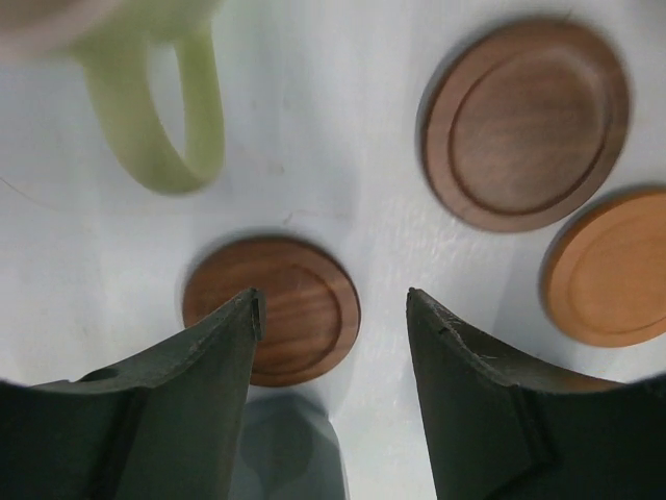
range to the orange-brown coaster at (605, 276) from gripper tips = 15.0 cm
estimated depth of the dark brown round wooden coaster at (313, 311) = 20.7 cm
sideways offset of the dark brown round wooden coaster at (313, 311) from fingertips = left 1.0 cm
